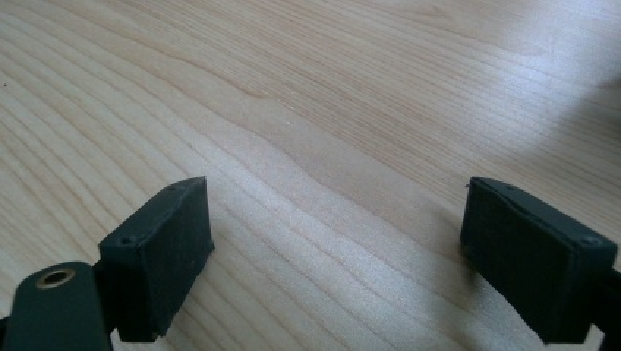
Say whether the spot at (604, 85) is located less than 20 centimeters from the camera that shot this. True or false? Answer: True.
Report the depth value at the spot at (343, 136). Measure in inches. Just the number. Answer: 4.7
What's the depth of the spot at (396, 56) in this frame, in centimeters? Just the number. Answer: 14.2
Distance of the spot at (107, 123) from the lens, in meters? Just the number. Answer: 0.123
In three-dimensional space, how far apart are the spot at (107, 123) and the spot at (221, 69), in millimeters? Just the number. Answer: 50
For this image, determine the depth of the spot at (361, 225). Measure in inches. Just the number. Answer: 4.1
